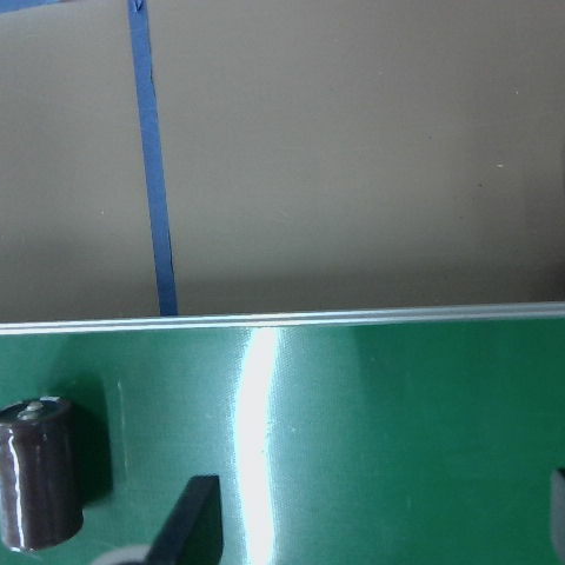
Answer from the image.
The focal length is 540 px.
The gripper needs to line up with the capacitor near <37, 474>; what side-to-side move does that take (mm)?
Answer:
133 mm left
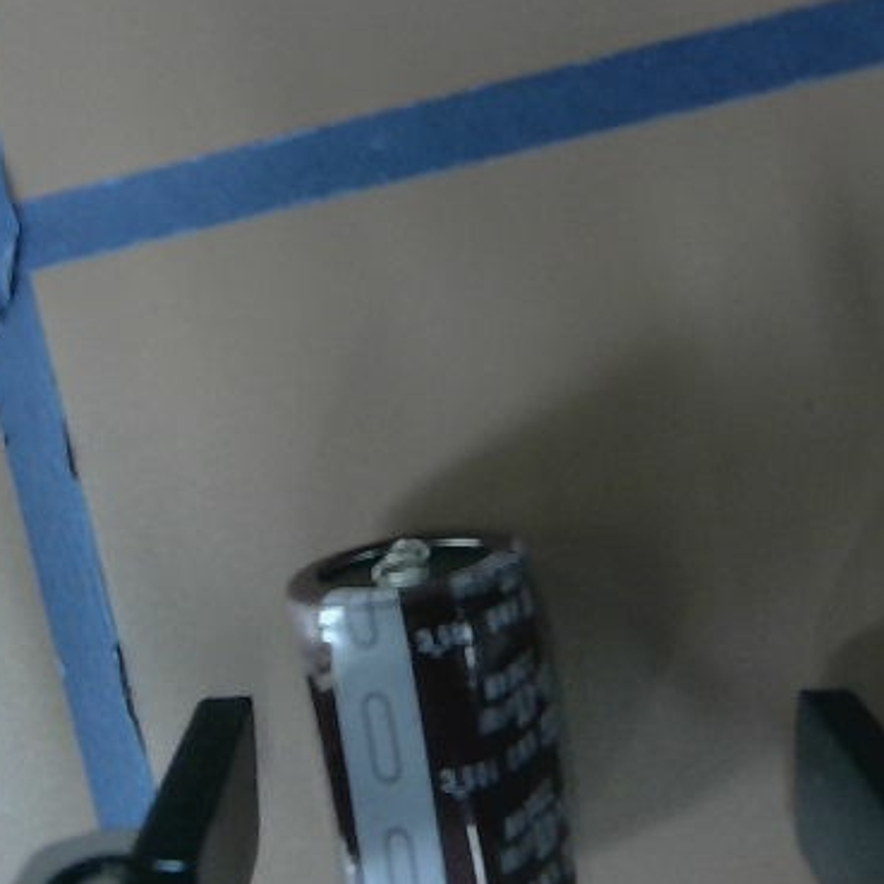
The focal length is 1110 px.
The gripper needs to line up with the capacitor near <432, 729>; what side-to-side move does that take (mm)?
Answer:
12 mm left
